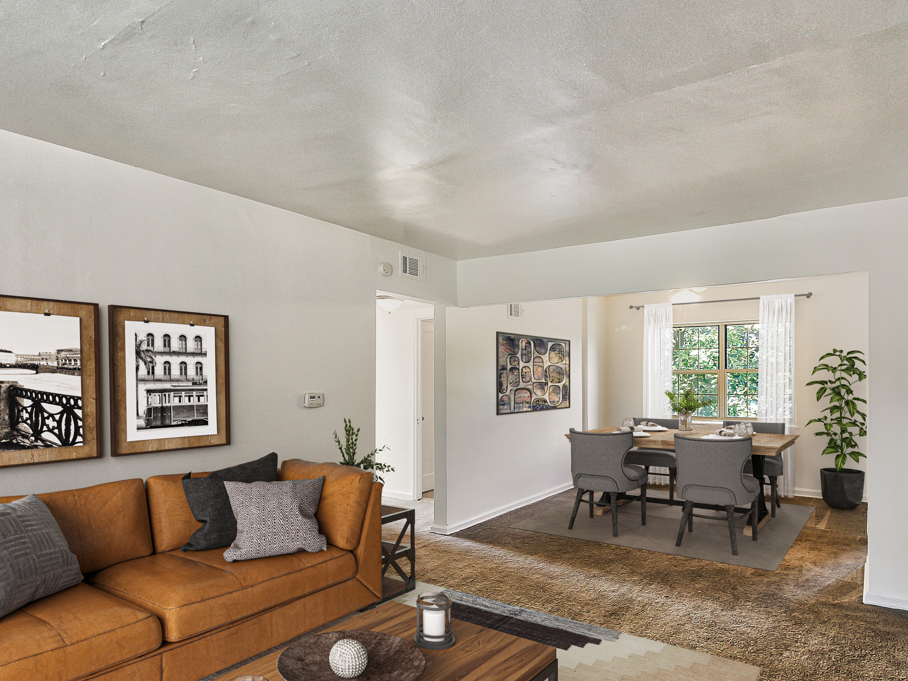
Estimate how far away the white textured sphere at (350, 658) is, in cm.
180.8
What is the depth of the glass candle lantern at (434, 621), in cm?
214.3
